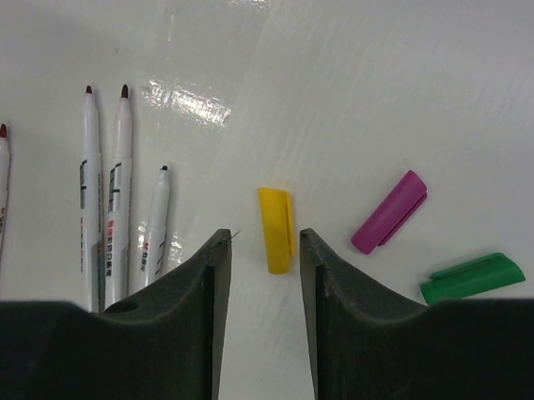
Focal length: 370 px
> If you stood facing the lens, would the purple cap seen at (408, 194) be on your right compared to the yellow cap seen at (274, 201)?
no
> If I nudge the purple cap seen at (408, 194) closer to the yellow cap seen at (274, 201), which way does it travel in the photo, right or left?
left
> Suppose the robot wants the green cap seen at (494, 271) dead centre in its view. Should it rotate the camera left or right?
right
